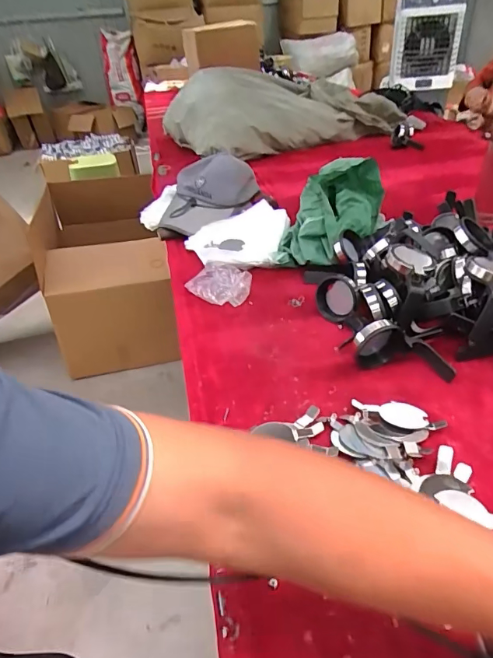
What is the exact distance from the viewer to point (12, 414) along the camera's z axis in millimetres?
217

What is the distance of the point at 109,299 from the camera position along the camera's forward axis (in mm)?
1502

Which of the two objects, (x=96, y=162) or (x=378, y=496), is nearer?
(x=378, y=496)

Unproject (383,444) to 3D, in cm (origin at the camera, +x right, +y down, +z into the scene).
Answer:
(14.5, 12.2, 46.8)

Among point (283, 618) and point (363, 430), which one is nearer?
point (283, 618)

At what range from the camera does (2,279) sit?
1473mm

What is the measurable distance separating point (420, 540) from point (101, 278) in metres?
1.353

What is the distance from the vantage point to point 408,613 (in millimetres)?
254

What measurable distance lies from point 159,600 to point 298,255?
809 millimetres

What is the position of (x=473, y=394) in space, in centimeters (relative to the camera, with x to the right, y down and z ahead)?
(27.3, 7.9, 53.3)

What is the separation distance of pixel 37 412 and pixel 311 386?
380 millimetres

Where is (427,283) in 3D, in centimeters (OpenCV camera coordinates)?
(25.6, -6.4, 62.7)

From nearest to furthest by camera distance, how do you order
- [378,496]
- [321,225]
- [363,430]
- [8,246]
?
1. [378,496]
2. [363,430]
3. [321,225]
4. [8,246]

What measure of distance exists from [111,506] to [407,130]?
1586 mm

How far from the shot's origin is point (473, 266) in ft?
1.915

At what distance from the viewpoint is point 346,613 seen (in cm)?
35.2

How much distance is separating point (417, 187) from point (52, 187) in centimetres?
134.0

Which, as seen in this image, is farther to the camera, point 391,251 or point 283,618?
point 391,251

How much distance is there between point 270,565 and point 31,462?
0.150m

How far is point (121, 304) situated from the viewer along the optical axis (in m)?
1.503

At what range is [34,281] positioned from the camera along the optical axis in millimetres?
1457

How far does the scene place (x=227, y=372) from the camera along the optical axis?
58.5 cm

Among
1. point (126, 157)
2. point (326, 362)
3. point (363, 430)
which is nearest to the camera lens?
point (363, 430)
